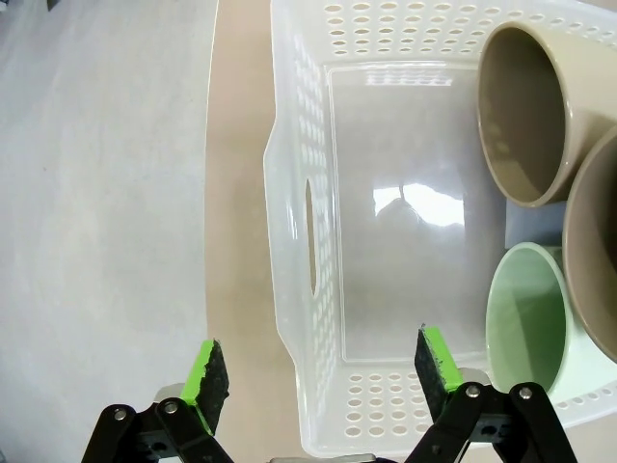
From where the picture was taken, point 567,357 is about 10.8 cm away.
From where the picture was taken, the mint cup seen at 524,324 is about 17.2 cm away.
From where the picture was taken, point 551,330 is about 16.1 cm away.
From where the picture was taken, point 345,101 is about 19.0 cm away.
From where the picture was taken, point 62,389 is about 112.7 cm away.
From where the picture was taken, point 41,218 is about 100.1 cm away.
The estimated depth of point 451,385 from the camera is 9.3 cm.
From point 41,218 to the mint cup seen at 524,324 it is 137.0 cm.
